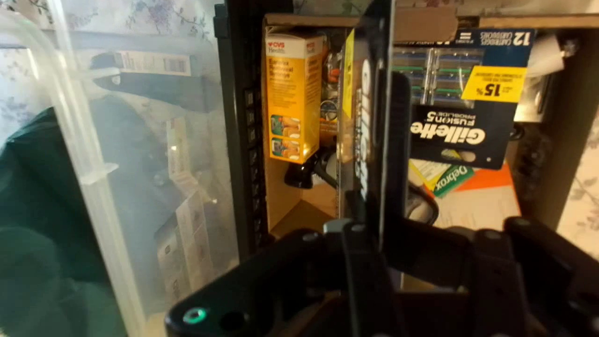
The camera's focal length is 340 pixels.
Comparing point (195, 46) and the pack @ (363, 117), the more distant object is point (195, 46).
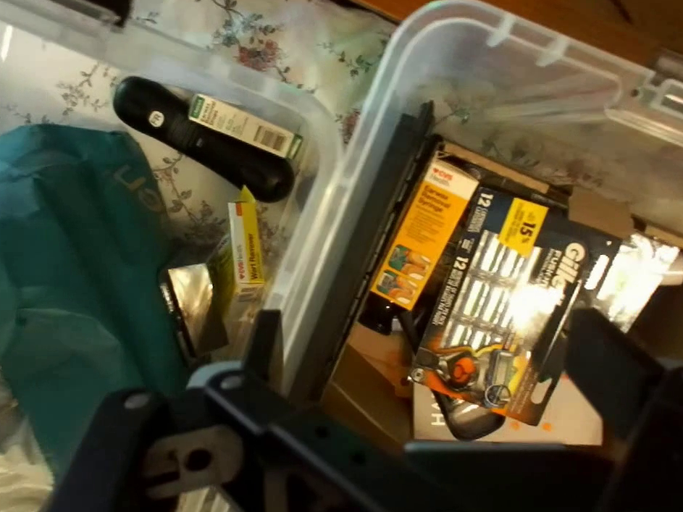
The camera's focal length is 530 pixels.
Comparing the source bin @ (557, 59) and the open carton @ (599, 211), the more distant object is the open carton.
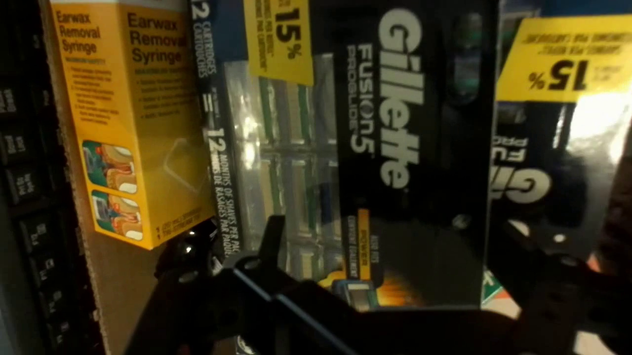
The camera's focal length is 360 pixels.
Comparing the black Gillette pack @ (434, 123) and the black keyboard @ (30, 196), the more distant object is the black keyboard.
